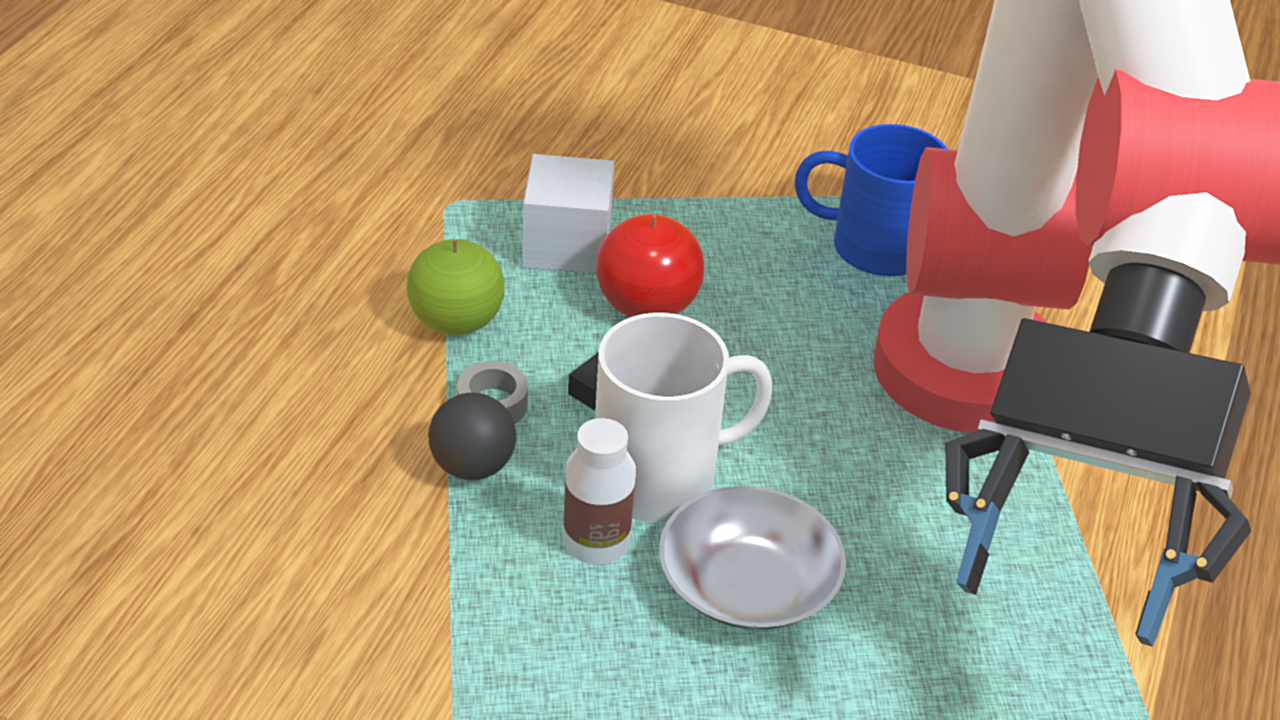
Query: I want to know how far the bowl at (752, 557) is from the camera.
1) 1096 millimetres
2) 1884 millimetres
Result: 1
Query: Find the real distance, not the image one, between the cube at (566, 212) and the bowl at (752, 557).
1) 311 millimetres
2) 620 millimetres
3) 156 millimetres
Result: 1
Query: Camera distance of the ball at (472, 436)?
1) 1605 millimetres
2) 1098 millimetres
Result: 2
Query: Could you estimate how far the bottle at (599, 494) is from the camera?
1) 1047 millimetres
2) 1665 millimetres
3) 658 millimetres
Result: 1
